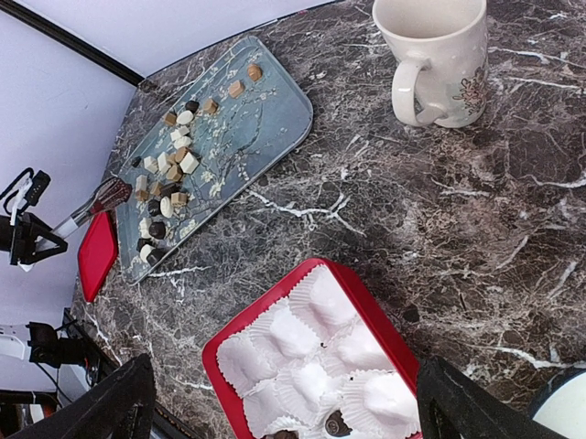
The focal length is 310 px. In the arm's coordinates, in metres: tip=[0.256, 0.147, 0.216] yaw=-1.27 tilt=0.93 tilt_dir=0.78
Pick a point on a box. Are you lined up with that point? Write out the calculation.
Box: at (275, 293)
Going straight down, the gripper lands at: (401, 342)
Error right in the image ≈ -0.120 m
Error up in the image ≈ 0.053 m
Image right, in the arm's axes = (cos(yaw), sin(yaw)) = (cos(-1.27), sin(-1.27)) = (0.296, -0.955)
Image up, in the arm's axes = (-sin(yaw), cos(yaw)) = (0.955, 0.296)
Move = error right · image right + error up · image up = -0.120 · (0.296, -0.955) + 0.053 · (0.955, 0.296) = (0.015, 0.130) m
New position = tip + move = (0.256, 0.147) + (0.015, 0.130) = (0.271, 0.277) m
Length of the move = √(0.015² + 0.130²) = 0.131 m
Lined up (within 0.02 m)? 0.131 ≥ 0.02, so no
